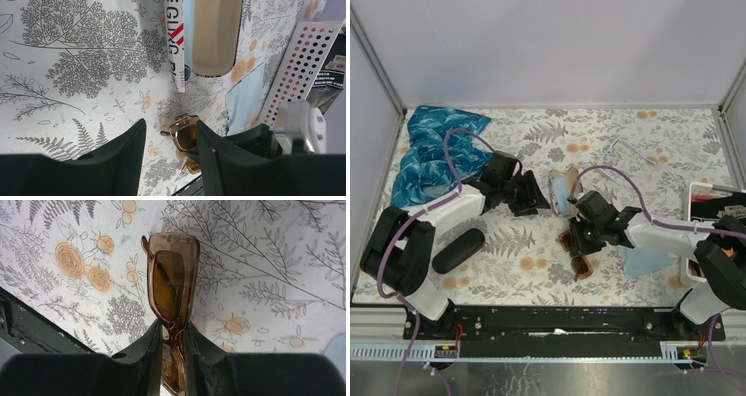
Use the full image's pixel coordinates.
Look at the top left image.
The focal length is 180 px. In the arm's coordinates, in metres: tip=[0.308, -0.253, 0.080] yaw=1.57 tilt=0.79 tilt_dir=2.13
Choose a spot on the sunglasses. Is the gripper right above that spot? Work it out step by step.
Sunglasses: at (185, 135)
Spot straight below the gripper: (130, 93)
Offset right in the image ≈ 0.060 m
Offset up in the image ≈ -0.071 m
Image right, in the arm's axes = (cos(yaw), sin(yaw)) = (cos(1.57), sin(1.57)) = (0.001, 1.000)
Image up, in the arm's axes = (-sin(yaw), cos(yaw)) = (-1.000, 0.001)
Move = offset right × image right + offset up × image up = 0.060 × (0.001, 1.000) + (-0.071) × (-1.000, 0.001) = (0.071, 0.060) m
Goal = tip + move = (0.308, -0.253) + (0.071, 0.060) = (0.379, -0.193) m
Distance to move = √(0.071² + 0.060²) = 0.093 m
Lined up (within 0.02 m)? 0.093 ≥ 0.02, so no
